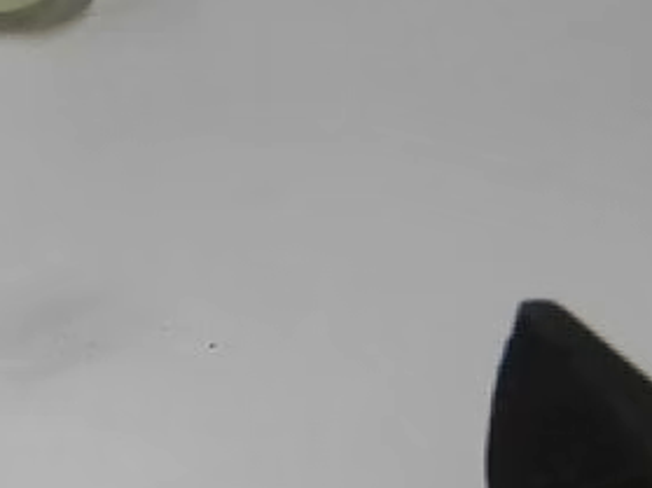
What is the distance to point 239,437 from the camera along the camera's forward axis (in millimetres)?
314

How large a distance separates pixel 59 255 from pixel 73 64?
0.077m

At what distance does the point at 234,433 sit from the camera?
0.315 meters

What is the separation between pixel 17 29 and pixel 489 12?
6.46 inches

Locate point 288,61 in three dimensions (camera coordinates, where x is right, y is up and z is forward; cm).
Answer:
(-1.2, 6.1, 38.1)

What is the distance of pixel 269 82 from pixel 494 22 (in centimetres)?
7.7

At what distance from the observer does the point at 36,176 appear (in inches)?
14.27

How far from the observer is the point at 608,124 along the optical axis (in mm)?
358

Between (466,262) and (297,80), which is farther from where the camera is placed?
(297,80)

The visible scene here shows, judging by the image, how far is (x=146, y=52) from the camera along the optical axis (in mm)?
387

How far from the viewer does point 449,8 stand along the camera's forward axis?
0.387m

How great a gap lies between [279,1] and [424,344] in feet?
0.458

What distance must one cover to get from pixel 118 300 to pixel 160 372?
0.027m

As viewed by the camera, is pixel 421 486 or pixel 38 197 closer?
pixel 421 486

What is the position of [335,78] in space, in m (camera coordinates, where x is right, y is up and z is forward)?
(0.003, 0.055, 0.375)

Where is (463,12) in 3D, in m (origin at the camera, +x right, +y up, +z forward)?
(0.046, 0.078, 0.386)

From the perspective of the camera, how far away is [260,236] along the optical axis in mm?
346

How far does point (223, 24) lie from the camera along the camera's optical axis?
1.286 feet

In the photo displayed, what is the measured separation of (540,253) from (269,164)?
87 mm

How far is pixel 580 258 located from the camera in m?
0.335

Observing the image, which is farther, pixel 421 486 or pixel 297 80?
pixel 297 80
